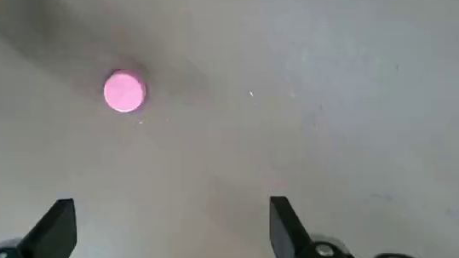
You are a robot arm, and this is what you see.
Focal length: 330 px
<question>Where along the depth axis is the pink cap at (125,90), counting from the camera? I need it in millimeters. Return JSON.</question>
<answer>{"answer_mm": 321}</answer>
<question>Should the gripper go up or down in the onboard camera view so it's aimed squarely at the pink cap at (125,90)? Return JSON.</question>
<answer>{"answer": "up"}</answer>
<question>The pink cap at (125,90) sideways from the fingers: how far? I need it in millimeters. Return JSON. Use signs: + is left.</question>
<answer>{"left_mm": 58}</answer>
